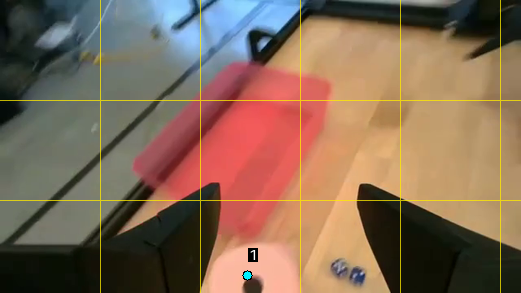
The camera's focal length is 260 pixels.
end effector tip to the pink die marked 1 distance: 14 centimetres.
